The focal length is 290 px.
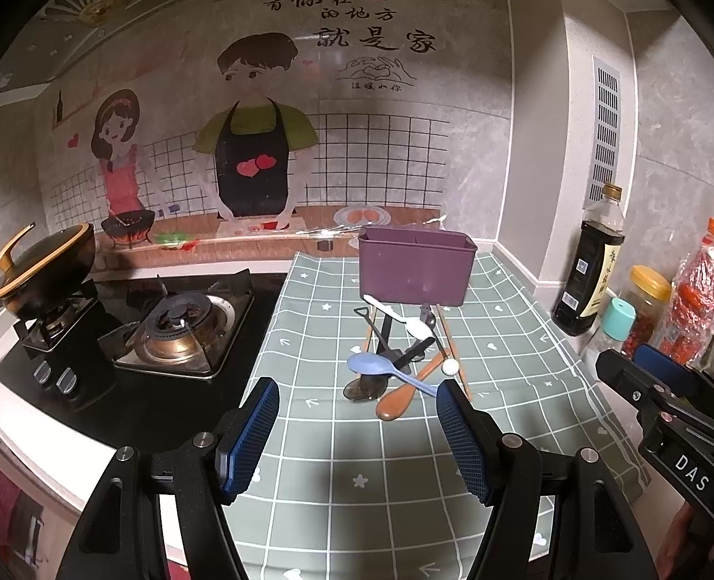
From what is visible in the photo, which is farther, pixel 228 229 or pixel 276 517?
pixel 228 229

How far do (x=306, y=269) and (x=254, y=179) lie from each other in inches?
8.71

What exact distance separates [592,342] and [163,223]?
0.882 metres

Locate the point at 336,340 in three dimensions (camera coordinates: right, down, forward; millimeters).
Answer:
(-29, 69, 396)

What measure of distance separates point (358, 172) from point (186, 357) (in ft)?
1.480

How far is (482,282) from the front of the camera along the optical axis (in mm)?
538

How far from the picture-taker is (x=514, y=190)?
51.5 centimetres

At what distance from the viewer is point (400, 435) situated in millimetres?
264

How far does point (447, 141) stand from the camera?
1.663 ft

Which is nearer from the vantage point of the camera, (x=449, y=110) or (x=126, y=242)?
(x=449, y=110)

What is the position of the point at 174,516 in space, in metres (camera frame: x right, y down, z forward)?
(-0.168, 0.203, 0.161)

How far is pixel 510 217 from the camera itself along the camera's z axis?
543mm

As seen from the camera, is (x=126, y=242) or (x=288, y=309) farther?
(x=126, y=242)

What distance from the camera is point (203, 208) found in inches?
22.27

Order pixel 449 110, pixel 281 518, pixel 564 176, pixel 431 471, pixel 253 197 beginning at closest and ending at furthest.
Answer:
pixel 281 518 < pixel 431 471 < pixel 564 176 < pixel 449 110 < pixel 253 197

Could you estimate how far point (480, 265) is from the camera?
22.99 inches

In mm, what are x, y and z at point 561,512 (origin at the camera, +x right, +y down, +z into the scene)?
(57, 60, 46)

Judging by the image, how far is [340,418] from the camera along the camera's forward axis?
0.924 ft

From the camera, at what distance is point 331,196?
56.7 centimetres

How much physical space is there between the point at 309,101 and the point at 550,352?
0.602 metres

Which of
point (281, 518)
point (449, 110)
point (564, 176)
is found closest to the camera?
point (281, 518)

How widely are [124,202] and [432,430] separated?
2.675 feet

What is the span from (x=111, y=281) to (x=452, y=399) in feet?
2.704
